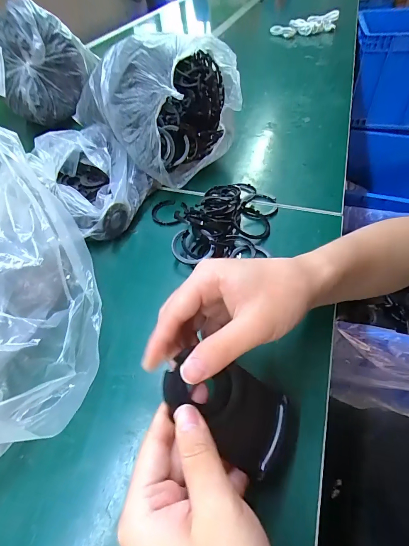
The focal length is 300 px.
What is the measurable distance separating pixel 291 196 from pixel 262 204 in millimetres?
45

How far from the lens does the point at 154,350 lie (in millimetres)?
201

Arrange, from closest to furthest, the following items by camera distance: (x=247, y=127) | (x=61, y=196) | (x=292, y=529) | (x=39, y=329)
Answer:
(x=292, y=529) < (x=39, y=329) < (x=61, y=196) < (x=247, y=127)

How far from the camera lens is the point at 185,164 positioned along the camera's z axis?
1.467ft

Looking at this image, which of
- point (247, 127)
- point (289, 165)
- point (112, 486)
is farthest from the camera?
point (247, 127)

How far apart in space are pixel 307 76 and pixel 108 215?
66.8cm

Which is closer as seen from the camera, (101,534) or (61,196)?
(101,534)

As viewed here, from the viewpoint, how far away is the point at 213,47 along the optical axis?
1.301 ft

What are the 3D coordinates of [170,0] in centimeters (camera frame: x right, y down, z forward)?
(-22.7, -182.2, 200.6)

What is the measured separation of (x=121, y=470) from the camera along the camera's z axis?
8.91 inches

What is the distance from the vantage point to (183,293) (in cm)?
20.2

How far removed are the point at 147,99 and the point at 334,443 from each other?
0.557 m

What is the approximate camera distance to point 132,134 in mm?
406

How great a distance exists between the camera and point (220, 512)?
14.0 centimetres

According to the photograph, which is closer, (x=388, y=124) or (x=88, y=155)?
(x=88, y=155)

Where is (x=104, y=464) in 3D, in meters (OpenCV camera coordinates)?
(-0.076, 0.146, 0.229)

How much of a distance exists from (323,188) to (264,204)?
0.099m

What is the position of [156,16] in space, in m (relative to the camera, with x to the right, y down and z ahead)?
(-0.297, -1.586, 1.853)

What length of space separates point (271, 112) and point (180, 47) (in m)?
0.295

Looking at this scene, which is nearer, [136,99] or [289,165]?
[136,99]

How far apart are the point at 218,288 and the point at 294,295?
0.167 feet

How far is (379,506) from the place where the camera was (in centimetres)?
34.9

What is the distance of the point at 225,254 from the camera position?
0.359m
